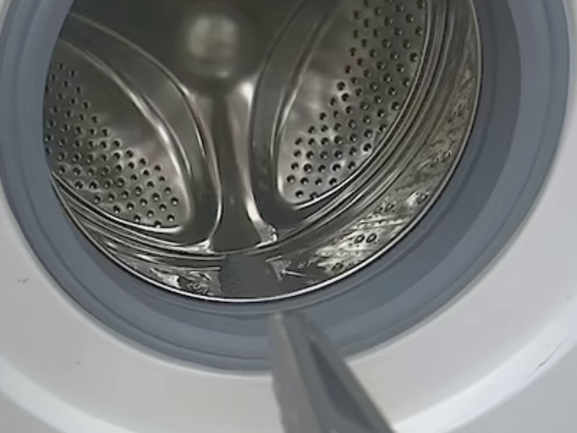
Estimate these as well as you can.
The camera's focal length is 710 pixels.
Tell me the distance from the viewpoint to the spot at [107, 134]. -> 0.787 metres
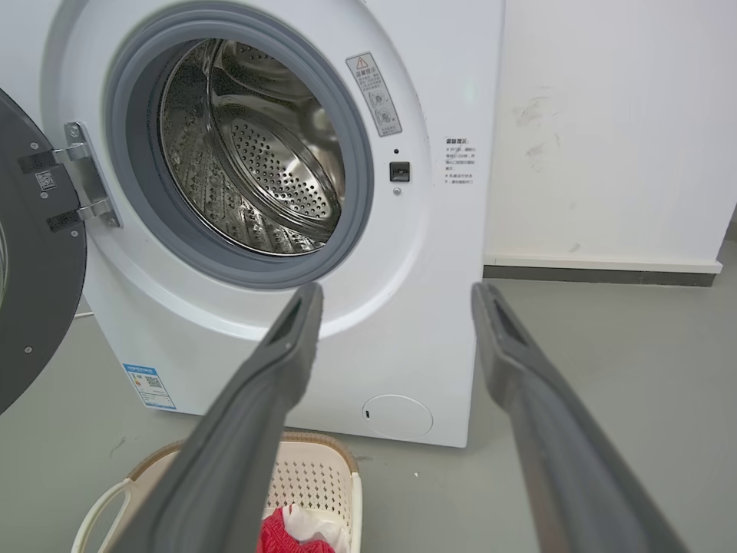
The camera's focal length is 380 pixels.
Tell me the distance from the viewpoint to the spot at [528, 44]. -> 0.802 metres
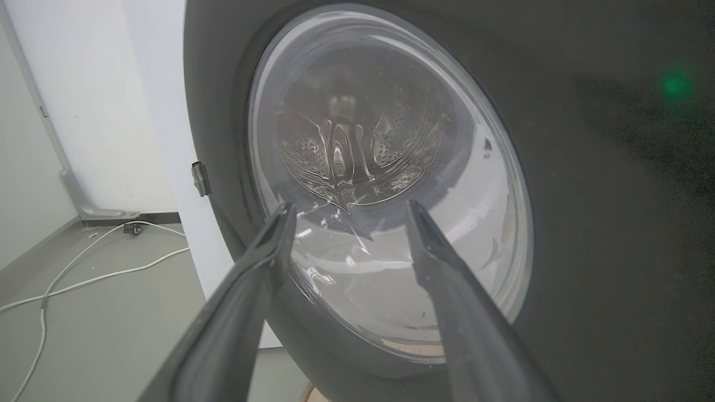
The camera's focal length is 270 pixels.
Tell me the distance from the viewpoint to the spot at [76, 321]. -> 0.680 metres
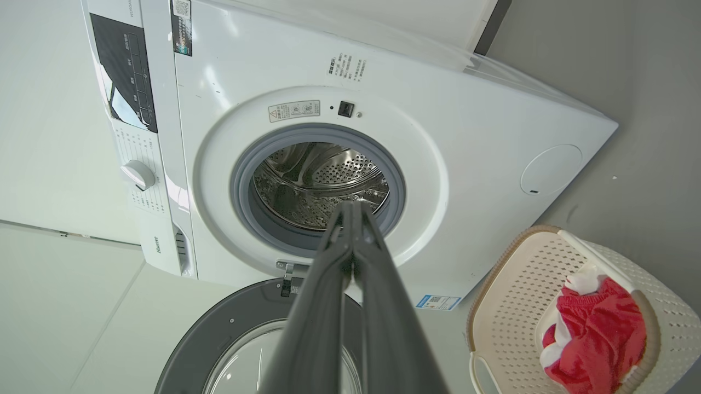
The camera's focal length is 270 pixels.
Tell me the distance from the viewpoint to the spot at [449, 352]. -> 0.819 metres
